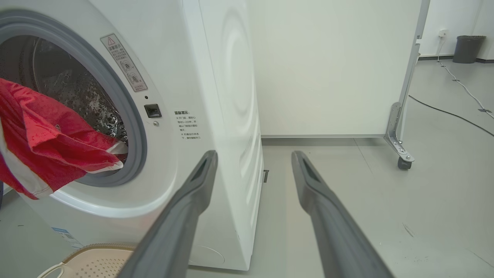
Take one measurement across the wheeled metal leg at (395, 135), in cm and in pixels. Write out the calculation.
True span: about 25.7 cm
Endpoints: (390, 111), (404, 169)
Span in pixels = sqrt((404 - 390)^2 + (169 - 111)^2) = 60 px
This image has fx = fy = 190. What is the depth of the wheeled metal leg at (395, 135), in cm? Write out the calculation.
Distance from the camera = focal length * true span / span in pixels = 190 * 25.7 / 60 = 81.4 cm
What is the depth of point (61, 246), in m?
0.645
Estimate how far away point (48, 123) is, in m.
0.251
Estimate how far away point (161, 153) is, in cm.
33.8
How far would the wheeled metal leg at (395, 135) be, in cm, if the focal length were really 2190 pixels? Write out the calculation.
Distance from the camera = focal length * true span / span in pixels = 2190 * 25.7 / 60 = 938.0 cm
